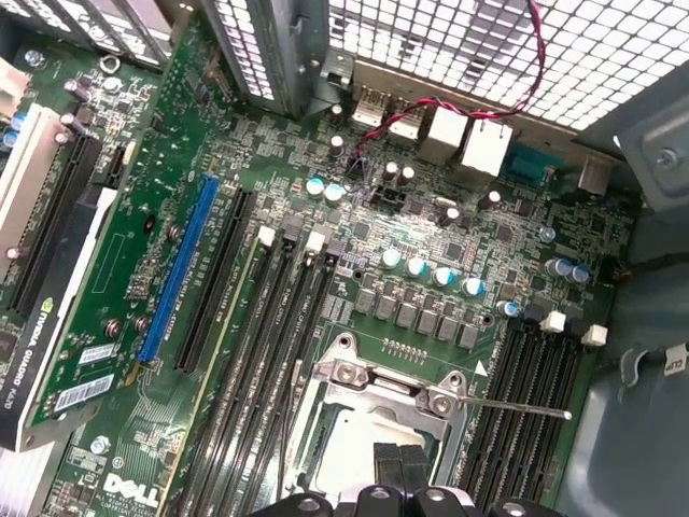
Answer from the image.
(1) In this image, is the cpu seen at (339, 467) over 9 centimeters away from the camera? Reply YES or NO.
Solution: YES
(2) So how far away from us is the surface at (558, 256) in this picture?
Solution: Around 21 centimeters
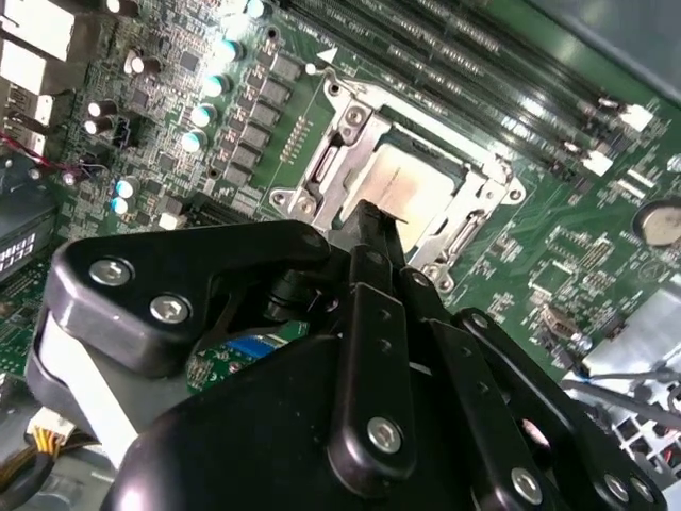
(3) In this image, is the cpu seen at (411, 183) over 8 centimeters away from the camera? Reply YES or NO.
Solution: YES
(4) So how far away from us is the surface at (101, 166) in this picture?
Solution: Around 19 centimeters
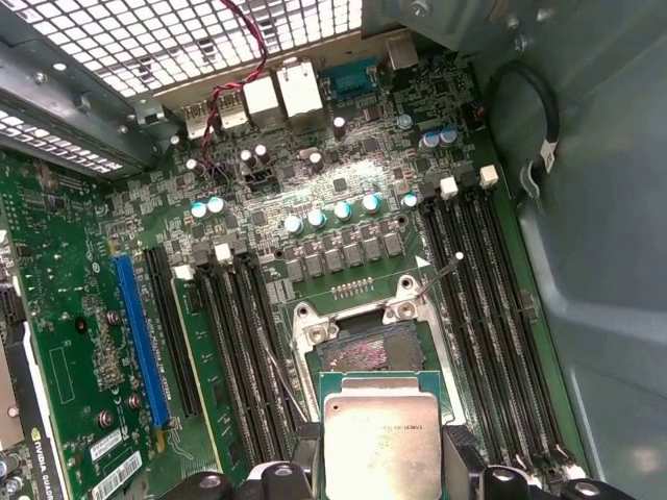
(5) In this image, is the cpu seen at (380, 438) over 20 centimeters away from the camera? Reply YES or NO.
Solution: NO
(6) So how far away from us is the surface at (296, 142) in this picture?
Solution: Around 22 centimeters
